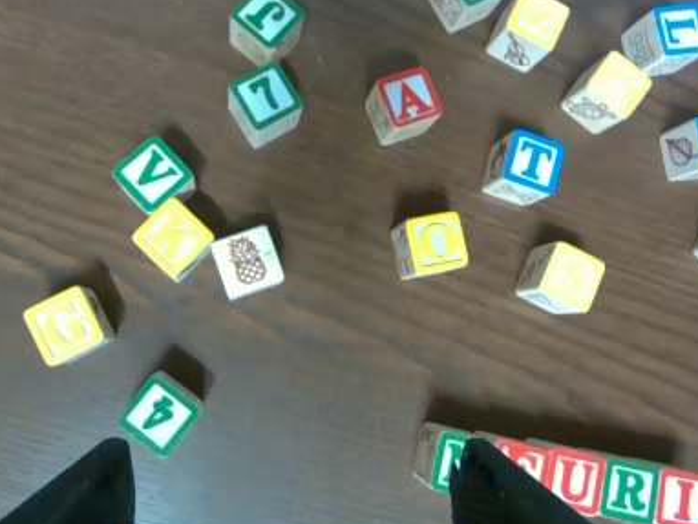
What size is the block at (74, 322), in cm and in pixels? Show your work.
Actual size: about 3.5 cm
Endpoints: (34, 342), (101, 309)
Apparent size = sqrt((101 - 34)^2 + (342 - 309)^2) = 75 px
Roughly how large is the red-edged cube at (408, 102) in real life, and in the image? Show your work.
Actual size: about 3.7 cm
Endpoints: (371, 118), (435, 92)
Apparent size = sqrt((435 - 371)^2 + (118 - 92)^2) = 69 px
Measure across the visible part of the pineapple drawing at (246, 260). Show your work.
Actual size: about 2.4 cm
Endpoints: (237, 237), (255, 281)
Apparent size = sqrt((255 - 237)^2 + (281 - 237)^2) = 48 px
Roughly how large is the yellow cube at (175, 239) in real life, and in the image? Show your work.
Actual size: about 3.3 cm
Endpoints: (151, 215), (197, 262)
Apparent size = sqrt((197 - 151)^2 + (262 - 215)^2) = 66 px
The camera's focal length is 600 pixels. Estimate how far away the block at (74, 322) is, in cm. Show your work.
Distance from the camera = focal length * actual size / apparent size = 600 * 3.5 / 75 = 28.0 cm
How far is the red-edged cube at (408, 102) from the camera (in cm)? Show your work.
Distance from the camera = focal length * actual size / apparent size = 600 * 3.7 / 69 = 32.2 cm
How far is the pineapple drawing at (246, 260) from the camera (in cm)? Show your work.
Distance from the camera = focal length * actual size / apparent size = 600 * 2.4 / 48 = 30.0 cm
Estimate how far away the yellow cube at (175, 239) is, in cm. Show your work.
Distance from the camera = focal length * actual size / apparent size = 600 * 3.3 / 66 = 30.0 cm
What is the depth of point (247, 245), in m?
0.300
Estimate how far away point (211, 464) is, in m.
0.315
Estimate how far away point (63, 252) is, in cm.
32.0
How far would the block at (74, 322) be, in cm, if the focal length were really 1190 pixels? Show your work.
Distance from the camera = focal length * actual size / apparent size = 1190 * 3.5 / 75 = 55.5 cm
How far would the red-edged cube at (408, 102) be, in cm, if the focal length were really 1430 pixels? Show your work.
Distance from the camera = focal length * actual size / apparent size = 1430 * 3.7 / 69 = 76.7 cm
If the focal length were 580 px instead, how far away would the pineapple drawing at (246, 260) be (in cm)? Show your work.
Distance from the camera = focal length * actual size / apparent size = 580 * 2.4 / 48 = 29.0 cm
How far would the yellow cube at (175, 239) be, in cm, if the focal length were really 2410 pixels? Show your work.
Distance from the camera = focal length * actual size / apparent size = 2410 * 3.3 / 66 = 120.5 cm
